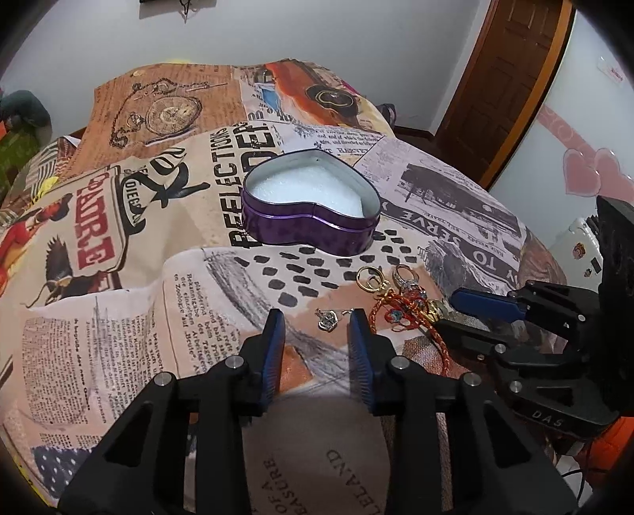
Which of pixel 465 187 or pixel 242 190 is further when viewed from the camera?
pixel 465 187

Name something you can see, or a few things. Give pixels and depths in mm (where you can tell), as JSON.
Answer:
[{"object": "small silver earring", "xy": [328, 319], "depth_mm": 134}, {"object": "purple heart-shaped tin", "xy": [309, 210], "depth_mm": 154}, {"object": "bedspread", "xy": [119, 277], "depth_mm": 135}, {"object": "wooden door", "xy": [511, 79]}]

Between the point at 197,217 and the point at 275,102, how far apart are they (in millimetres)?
481

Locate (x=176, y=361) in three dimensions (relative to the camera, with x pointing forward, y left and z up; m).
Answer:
(0.096, 0.069, -0.052)

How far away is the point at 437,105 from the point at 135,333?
2.389 metres

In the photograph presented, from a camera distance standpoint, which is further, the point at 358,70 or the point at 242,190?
the point at 358,70

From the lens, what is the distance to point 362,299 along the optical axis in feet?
0.500

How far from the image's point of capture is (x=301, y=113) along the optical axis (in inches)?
20.17

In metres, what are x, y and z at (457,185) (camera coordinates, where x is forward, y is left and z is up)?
(0.272, -0.183, 0.092)

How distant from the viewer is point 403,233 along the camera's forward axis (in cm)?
19.9

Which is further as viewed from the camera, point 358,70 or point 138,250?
point 358,70

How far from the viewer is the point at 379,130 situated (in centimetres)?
58.2

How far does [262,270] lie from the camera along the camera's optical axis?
0.493ft

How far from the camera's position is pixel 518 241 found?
8.31 inches

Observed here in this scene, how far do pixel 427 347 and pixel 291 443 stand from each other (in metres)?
0.094

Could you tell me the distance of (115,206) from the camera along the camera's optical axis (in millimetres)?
172

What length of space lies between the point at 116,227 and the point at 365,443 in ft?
0.809

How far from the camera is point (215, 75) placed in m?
0.513
